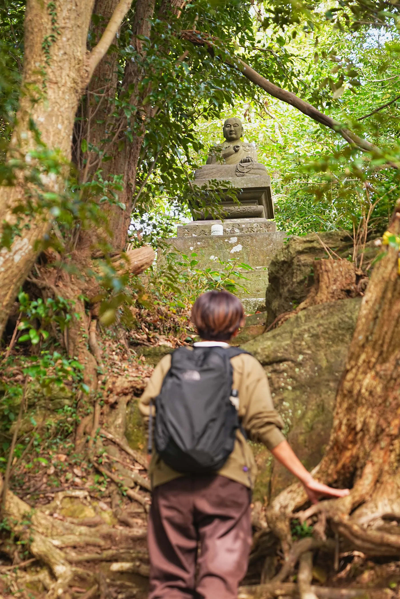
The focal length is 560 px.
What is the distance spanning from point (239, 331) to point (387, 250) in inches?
156

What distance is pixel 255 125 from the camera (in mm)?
21922

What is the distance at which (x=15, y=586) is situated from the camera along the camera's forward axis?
312 cm

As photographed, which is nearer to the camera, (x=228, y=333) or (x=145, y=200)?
(x=228, y=333)

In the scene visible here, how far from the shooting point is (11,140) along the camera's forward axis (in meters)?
3.79

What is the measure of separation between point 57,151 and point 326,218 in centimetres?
1181

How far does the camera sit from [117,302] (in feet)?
8.73

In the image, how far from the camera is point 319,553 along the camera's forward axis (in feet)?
9.46

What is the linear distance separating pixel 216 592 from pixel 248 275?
704 cm

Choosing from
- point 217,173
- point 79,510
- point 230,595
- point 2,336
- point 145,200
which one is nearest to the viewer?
point 230,595

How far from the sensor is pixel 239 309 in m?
2.69

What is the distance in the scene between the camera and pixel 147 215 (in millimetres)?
7719

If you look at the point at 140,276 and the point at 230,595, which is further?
the point at 140,276

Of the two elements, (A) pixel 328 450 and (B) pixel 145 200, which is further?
(B) pixel 145 200

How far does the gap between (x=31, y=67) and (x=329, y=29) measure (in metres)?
18.4

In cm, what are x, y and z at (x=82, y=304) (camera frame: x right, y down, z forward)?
(-106, 5, 507)

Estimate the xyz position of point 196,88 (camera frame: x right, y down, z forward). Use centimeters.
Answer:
(-4, -227, 605)

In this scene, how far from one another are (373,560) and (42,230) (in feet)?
8.80

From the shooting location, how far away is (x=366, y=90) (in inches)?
607

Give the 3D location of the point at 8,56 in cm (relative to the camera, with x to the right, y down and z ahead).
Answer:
(-192, -244, 564)

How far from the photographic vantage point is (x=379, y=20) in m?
5.46

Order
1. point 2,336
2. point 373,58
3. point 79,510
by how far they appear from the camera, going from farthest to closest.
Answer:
1. point 373,58
2. point 2,336
3. point 79,510

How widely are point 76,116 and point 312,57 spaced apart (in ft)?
56.9
